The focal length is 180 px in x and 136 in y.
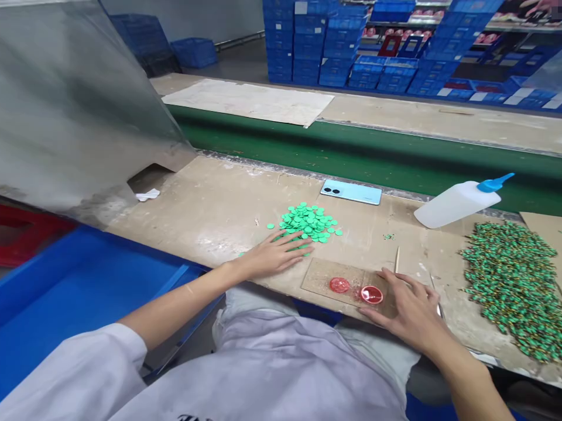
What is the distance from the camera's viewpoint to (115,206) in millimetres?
500

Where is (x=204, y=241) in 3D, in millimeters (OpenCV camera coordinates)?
(-184, 98, 454)

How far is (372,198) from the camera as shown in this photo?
0.496 meters

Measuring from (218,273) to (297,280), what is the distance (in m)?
0.162

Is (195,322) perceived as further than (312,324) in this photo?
Yes

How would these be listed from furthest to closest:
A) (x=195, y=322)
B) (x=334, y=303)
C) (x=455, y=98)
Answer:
(x=455, y=98)
(x=195, y=322)
(x=334, y=303)

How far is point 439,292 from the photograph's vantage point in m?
0.350

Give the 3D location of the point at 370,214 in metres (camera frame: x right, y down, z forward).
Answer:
(0.236, 0.014, 0.471)

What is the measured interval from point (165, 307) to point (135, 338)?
51mm

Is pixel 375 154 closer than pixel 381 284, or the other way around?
pixel 381 284

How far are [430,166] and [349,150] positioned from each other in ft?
0.898

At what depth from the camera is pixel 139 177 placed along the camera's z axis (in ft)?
1.955

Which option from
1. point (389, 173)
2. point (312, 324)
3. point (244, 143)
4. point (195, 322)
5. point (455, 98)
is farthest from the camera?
point (455, 98)

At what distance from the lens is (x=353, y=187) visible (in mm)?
521

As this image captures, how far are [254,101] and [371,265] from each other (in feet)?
3.446

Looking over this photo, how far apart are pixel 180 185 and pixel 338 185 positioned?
47.8 centimetres

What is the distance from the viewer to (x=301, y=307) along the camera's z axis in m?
0.557

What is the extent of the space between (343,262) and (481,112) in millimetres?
1174

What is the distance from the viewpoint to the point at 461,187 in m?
0.339

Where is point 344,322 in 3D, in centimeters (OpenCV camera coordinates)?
(18.6, 42.8, 51.6)

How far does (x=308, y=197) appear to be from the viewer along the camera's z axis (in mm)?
514

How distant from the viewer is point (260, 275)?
358 millimetres

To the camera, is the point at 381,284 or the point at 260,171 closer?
the point at 381,284
